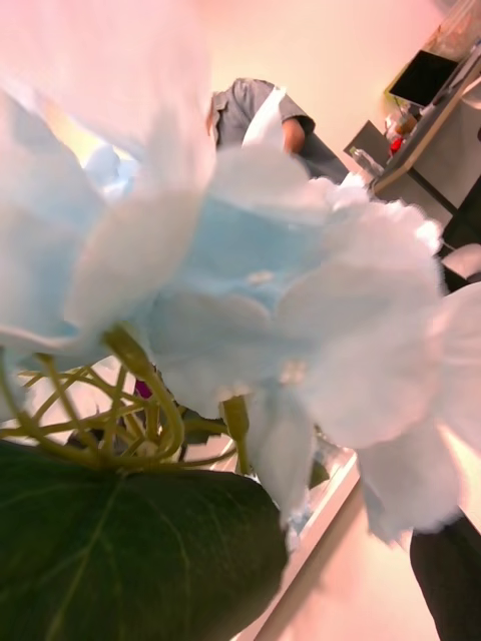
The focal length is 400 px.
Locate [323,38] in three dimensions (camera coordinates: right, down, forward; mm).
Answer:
(515, -1667, 2289)

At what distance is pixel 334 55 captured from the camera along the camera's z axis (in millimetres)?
2310

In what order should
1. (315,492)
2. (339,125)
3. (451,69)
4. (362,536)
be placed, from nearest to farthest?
(362,536) → (315,492) → (451,69) → (339,125)

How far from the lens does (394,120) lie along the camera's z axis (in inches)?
92.53

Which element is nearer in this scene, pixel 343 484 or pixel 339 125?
pixel 343 484

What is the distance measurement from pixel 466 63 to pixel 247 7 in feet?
4.060

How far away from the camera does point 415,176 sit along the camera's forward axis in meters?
1.753

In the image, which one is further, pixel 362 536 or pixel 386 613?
pixel 362 536

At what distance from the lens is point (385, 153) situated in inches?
80.18

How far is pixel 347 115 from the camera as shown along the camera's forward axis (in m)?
2.371

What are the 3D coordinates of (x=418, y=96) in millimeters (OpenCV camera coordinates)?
(984, -1214, 2097)

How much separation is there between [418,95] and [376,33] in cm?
55.6

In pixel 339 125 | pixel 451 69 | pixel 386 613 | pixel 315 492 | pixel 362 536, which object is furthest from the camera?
pixel 339 125

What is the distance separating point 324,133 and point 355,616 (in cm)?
243.0

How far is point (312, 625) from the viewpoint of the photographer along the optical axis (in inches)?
17.66

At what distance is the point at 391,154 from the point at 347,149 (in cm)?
22.7

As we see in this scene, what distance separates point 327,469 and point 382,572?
196 millimetres

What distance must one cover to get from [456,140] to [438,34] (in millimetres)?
621

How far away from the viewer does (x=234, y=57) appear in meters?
2.218

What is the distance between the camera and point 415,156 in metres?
1.720

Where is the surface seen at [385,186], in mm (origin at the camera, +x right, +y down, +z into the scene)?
(768, -694, 2010)

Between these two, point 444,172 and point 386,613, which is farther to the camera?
point 444,172

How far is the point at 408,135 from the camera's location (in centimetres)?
207.0
